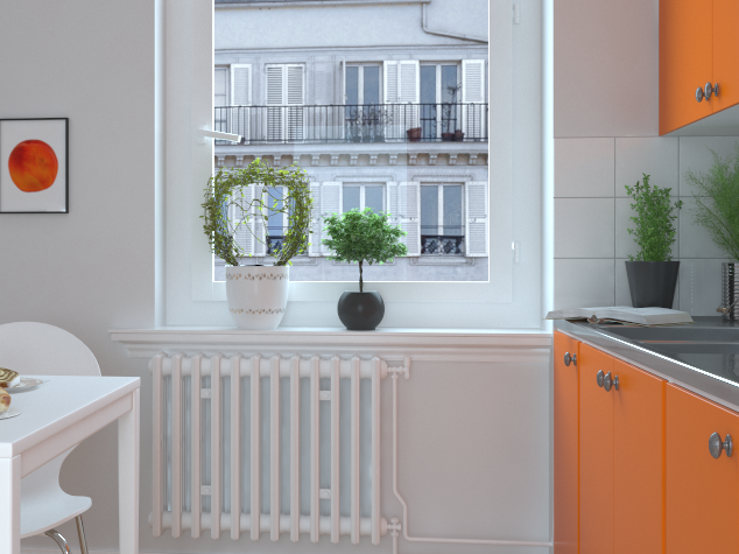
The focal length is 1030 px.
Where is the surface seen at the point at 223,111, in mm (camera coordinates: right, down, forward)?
(-507, -576, 3547)

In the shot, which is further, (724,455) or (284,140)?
(284,140)

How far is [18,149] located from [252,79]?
2.75ft

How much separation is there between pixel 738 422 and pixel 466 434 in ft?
5.97

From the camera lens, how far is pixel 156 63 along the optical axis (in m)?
3.41

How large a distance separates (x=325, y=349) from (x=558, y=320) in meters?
0.74

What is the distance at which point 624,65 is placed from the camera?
3.28m

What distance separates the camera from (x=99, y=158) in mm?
3388

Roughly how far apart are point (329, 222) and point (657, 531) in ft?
5.42

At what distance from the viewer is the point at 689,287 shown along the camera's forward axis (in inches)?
129

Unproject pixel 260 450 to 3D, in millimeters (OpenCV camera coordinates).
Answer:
(-354, 563, 3347)

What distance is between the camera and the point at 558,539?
321 cm

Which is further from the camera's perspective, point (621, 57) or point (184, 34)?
point (184, 34)

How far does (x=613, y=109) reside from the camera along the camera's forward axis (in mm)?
3280

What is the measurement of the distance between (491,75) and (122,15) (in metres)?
1.25

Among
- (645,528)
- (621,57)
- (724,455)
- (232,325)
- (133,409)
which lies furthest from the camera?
(232,325)

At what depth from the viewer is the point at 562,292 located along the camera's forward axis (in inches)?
130

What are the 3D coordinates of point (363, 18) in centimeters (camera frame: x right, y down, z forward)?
(-2, -89, 353)

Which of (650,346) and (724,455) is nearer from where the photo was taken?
(724,455)

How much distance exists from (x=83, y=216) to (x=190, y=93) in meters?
0.58

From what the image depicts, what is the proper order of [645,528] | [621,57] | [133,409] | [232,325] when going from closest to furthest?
[645,528] → [133,409] → [621,57] → [232,325]

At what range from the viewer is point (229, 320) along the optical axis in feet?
11.7

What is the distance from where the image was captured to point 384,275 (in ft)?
11.7
